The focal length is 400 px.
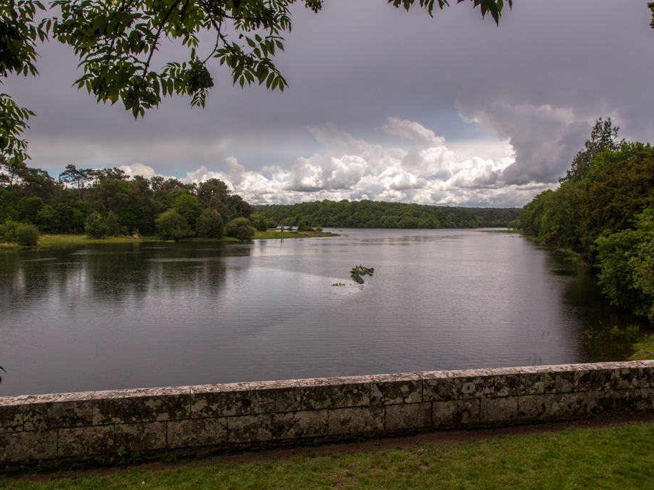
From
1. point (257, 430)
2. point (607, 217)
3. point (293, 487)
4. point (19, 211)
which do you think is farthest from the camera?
point (19, 211)

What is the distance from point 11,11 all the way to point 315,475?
478 cm

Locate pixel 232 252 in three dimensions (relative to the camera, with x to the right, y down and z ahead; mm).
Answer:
(-14561, 1141, 62064)

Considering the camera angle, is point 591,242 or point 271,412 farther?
point 591,242

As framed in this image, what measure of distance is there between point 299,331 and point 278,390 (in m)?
12.8

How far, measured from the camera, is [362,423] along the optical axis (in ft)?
15.6

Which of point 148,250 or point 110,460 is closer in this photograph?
point 110,460

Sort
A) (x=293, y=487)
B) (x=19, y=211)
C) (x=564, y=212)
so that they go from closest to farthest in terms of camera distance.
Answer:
(x=293, y=487) → (x=564, y=212) → (x=19, y=211)

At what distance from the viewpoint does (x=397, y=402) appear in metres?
4.84

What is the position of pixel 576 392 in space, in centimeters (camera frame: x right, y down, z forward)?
(320, 190, 517)

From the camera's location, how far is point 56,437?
4.18 metres

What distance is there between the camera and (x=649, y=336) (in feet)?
52.1

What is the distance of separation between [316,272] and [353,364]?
24.3 meters

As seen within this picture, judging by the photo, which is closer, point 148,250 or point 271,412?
point 271,412

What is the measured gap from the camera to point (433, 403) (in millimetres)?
4918

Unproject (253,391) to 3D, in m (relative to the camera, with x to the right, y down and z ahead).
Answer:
(-0.83, 1.66, 4.54)

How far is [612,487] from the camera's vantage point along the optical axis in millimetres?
3742

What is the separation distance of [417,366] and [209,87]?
1176 centimetres

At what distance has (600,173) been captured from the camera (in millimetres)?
36160

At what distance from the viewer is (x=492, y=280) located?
3215cm

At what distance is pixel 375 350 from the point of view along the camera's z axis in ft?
47.9

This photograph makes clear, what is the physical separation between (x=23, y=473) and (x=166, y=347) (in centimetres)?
1147

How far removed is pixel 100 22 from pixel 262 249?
67902mm
